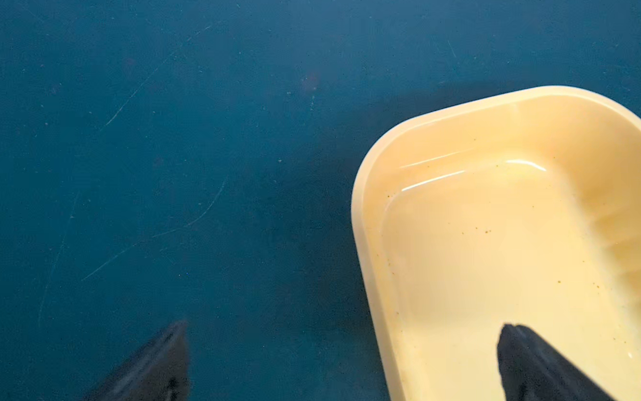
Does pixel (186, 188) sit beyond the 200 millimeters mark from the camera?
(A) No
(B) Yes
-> B
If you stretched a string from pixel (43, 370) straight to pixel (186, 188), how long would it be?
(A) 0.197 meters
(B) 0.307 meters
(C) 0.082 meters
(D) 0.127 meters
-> D
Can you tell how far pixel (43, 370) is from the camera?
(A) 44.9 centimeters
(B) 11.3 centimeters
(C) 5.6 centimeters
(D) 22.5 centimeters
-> D
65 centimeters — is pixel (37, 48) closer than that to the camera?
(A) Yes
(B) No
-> A
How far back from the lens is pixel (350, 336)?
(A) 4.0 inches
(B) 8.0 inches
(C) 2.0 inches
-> B
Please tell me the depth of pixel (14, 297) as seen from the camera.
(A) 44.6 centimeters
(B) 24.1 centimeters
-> B
